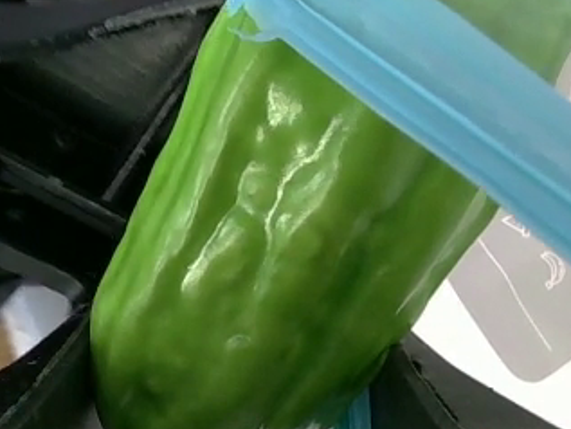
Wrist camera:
d(the spot at (90,22), the spot at (364,9)) (inches): 3.2
depth margin the spot at (90,22) over the spot at (364,9) (inches): 2.5
extra depth of the spot at (172,51) over the spot at (521,170) (inches): 2.9
the spot at (453,408) depth (inches): 3.6
